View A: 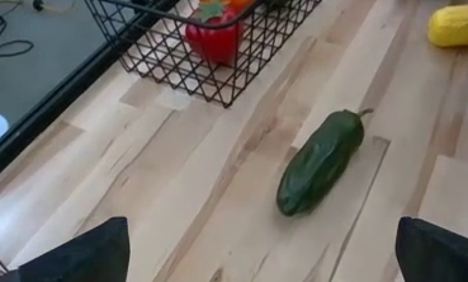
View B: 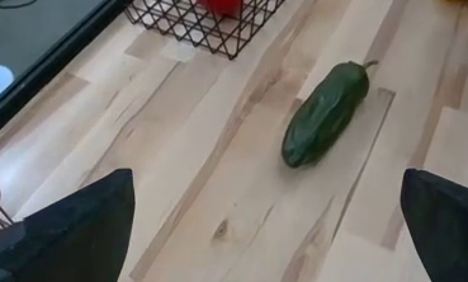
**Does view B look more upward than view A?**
no

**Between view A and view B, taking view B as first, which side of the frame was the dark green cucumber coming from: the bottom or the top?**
the top

